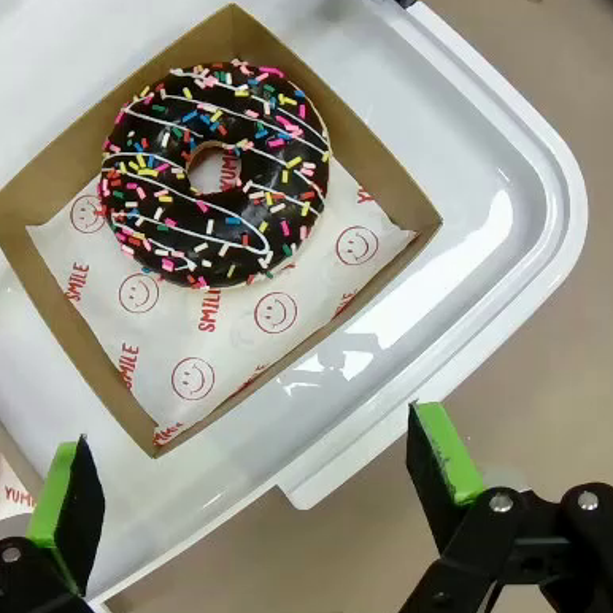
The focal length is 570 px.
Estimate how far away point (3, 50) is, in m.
0.286
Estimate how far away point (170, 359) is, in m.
0.243
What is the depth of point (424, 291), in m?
0.228
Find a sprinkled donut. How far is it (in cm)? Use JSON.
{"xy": [219, 239], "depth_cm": 20.9}
